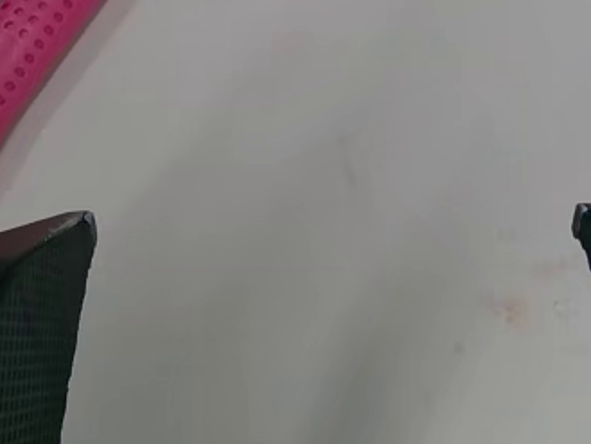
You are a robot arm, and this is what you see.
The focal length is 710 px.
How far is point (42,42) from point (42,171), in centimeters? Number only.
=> 3.6
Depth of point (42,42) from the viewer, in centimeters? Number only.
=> 18.7
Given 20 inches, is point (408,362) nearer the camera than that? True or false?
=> True.
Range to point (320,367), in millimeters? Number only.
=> 201
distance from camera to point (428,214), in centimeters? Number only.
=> 21.7
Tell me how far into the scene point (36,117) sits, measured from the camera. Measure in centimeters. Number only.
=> 19.6
